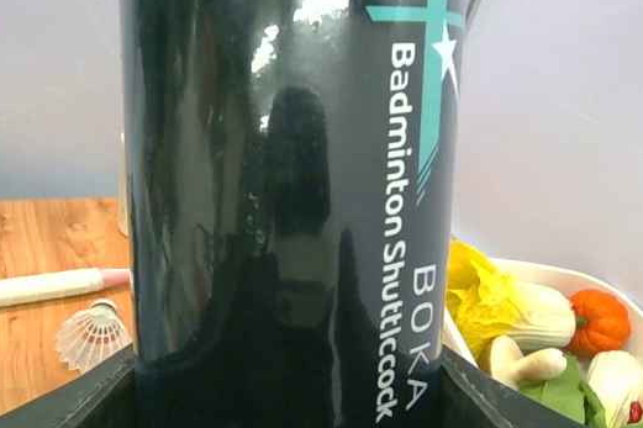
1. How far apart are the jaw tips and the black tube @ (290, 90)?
8.6 cm
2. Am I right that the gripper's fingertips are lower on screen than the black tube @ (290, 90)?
yes
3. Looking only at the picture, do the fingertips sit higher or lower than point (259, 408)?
higher
